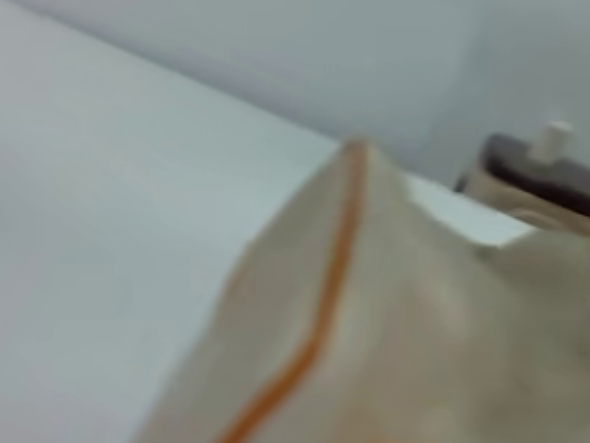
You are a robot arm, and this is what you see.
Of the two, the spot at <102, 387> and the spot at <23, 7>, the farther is the spot at <23, 7>.
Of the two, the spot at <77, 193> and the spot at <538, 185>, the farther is the spot at <538, 185>.
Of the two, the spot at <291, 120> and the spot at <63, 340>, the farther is the spot at <291, 120>.
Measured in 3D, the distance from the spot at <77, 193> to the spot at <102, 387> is 168 mm.
